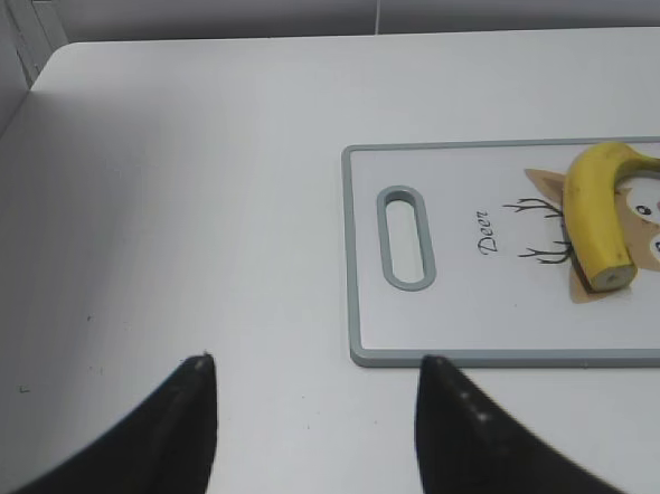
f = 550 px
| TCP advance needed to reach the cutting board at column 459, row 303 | 267 millimeters |
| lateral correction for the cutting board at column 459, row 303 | right |
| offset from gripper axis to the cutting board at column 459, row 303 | 110 millimeters right and 107 millimeters down |
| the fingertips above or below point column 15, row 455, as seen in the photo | above |
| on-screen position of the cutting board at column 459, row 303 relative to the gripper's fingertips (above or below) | above |
